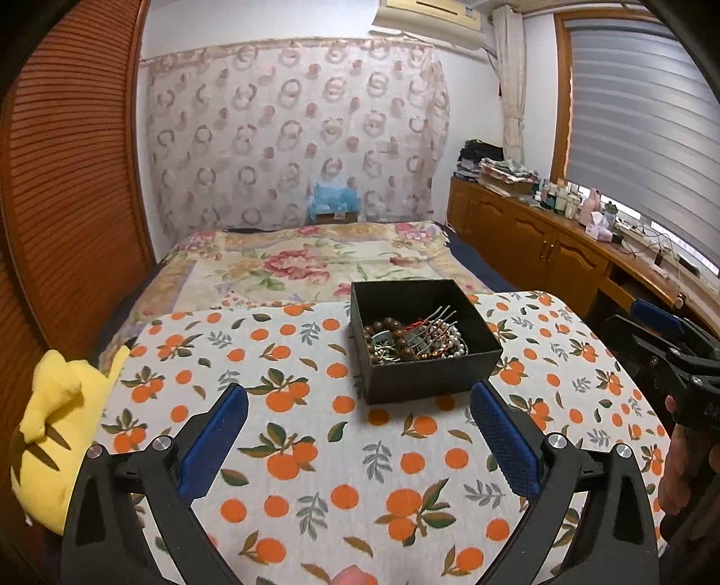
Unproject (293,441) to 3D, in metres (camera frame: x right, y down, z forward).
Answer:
(-0.057, 0.115, 0.211)

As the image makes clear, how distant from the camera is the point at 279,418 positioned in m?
0.23

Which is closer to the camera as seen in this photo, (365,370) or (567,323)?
(365,370)

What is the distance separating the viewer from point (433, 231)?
1.43m

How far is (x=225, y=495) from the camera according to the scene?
0.16 metres

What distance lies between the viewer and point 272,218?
198.0 centimetres

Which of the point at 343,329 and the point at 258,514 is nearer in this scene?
the point at 258,514

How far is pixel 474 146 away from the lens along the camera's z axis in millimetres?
1781

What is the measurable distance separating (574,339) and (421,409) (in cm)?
28.4

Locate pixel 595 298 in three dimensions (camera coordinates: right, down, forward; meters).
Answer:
(1.147, -0.037, 0.984)

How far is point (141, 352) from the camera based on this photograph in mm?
271

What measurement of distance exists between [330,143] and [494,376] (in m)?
2.00

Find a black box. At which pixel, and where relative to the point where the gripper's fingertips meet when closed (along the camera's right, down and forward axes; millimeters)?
[425,341], offset (70, 3, 160)

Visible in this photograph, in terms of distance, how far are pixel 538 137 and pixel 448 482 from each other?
2.28 metres

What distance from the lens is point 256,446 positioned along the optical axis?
202 mm

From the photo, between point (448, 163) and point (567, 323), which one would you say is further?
point (448, 163)

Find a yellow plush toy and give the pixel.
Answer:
(54, 427)

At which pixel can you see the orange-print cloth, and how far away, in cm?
(315,449), 20.7 cm

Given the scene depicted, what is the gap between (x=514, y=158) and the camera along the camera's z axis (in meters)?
1.67

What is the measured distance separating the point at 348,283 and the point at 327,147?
136.7cm

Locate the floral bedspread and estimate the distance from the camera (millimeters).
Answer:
(315, 261), 1128 millimeters
